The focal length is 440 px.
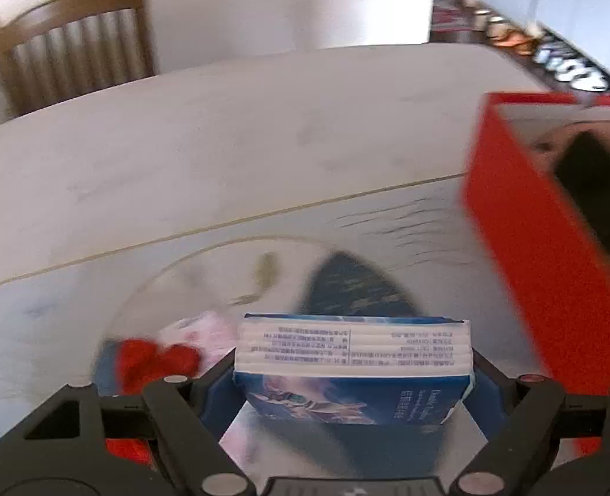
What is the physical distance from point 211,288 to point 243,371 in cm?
20.8

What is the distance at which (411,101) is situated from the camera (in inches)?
18.88

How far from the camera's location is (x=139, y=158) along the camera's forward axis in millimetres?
436

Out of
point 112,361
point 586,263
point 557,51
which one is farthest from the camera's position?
point 557,51

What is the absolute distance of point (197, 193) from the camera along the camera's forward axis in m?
0.395

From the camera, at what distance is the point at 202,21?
110.5cm

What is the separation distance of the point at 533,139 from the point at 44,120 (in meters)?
0.587

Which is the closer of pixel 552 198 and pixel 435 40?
pixel 552 198

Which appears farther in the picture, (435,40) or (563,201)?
(435,40)

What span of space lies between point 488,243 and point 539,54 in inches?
94.81

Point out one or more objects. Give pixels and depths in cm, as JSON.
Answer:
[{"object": "worktop", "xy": [183, 143], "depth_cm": 44.6}]

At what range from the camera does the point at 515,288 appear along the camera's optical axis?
29.8cm

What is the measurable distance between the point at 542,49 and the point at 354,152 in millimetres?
2372

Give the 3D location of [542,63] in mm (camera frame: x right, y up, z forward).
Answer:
(1347, 1083, 2100)

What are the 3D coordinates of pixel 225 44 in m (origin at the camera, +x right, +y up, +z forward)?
(-0.246, 0.597, 1.185)

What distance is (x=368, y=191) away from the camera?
1.263 ft

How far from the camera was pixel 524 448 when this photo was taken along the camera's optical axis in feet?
0.210

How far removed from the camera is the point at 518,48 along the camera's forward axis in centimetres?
220.2
